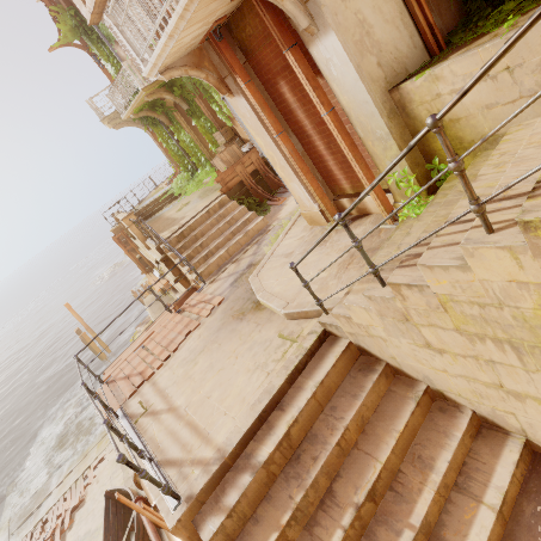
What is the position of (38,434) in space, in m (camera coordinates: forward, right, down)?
(28.24, -16.57, 11.49)

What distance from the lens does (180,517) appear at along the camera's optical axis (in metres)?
4.71

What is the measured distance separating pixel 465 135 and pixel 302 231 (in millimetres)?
4427

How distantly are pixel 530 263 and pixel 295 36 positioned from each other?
4.84 meters

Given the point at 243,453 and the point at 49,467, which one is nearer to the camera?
the point at 243,453

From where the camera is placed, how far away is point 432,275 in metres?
3.39

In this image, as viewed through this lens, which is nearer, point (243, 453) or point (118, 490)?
point (243, 453)

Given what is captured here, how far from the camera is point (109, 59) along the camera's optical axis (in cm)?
1726

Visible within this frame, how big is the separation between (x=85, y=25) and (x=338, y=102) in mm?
17317

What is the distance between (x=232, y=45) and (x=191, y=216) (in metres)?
6.75

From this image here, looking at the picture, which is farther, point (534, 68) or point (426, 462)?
point (426, 462)

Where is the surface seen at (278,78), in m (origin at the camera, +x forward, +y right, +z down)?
(6.53, 0.15, -3.46)

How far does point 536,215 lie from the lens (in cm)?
239

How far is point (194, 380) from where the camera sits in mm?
6891

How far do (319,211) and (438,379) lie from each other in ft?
14.0

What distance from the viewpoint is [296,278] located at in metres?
7.14

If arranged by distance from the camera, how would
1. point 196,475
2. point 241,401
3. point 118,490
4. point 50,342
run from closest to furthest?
point 196,475, point 241,401, point 118,490, point 50,342

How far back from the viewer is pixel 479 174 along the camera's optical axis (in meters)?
3.93

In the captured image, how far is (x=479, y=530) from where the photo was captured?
401 cm

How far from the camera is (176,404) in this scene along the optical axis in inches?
261

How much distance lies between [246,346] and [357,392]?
2.20m

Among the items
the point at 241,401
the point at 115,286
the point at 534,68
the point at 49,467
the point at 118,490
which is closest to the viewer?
the point at 534,68

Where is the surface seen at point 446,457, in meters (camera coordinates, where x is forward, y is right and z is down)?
(4.45, 1.90, 2.00)
